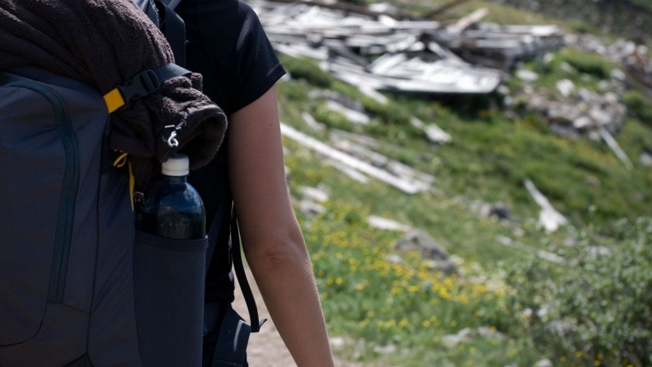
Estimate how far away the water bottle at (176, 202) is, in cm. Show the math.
Opposite edges: (176, 154), (176, 239)
Real size ≈ 18.0 cm
Size in the image = 239 - 154 = 85 px
Focal length ≈ 880 px
Distance = focal length × real size / size in the image = 880 × 18.0 / 85 = 186.4 cm
